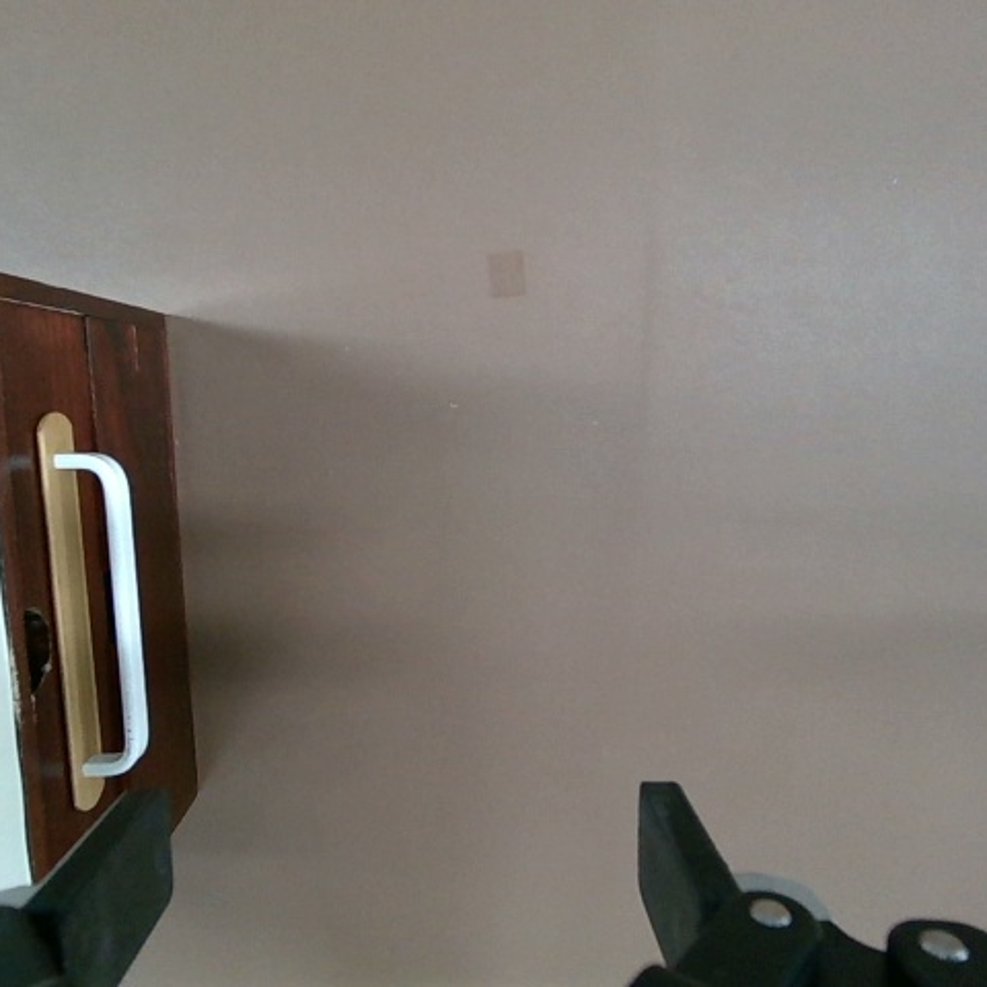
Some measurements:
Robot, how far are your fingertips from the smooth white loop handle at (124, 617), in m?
0.328 meters

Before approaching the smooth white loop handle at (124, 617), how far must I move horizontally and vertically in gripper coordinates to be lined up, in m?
left: 0.172 meters / down: 0.057 meters

